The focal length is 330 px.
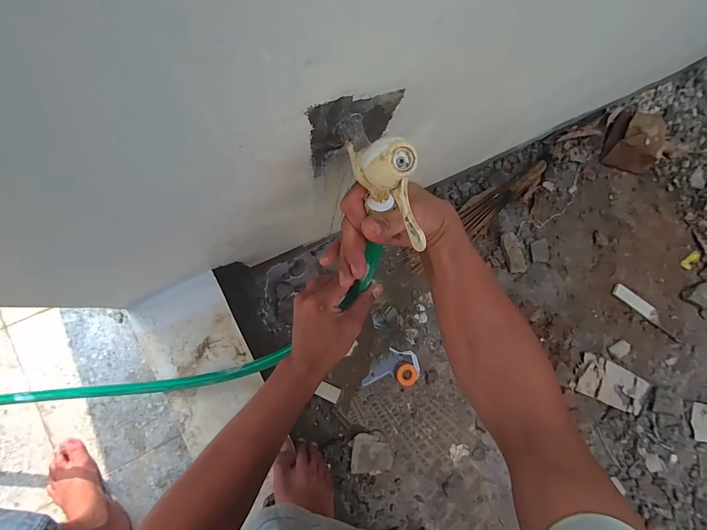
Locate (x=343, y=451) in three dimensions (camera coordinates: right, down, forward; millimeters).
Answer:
(-22, 430, 767)

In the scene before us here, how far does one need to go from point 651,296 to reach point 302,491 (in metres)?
1.020

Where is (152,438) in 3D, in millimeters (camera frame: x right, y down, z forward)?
(-464, 401, 770)

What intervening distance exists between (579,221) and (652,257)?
0.798 feet

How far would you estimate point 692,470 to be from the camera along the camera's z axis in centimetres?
90.4

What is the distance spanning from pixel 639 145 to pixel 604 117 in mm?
116

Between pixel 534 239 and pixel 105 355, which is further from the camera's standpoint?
pixel 534 239

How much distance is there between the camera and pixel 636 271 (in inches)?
35.22

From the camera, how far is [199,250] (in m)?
0.560

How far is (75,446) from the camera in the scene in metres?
0.735

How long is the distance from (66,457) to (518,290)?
111.3 centimetres

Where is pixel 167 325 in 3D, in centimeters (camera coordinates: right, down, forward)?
(-31.1, 10.2, 55.9)

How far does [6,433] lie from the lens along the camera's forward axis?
737 millimetres

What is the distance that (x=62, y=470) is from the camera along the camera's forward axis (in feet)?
2.371

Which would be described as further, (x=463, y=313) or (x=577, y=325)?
(x=577, y=325)

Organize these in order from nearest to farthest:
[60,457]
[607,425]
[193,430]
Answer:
[193,430] < [60,457] < [607,425]

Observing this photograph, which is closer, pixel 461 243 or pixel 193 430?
pixel 461 243

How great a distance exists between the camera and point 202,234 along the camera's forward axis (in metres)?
0.562

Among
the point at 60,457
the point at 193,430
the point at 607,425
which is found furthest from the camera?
the point at 607,425

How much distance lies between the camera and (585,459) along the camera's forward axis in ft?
0.965

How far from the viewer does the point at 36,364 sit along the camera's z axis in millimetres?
749

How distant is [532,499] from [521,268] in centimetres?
65.7

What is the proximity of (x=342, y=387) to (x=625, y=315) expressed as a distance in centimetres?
78.1
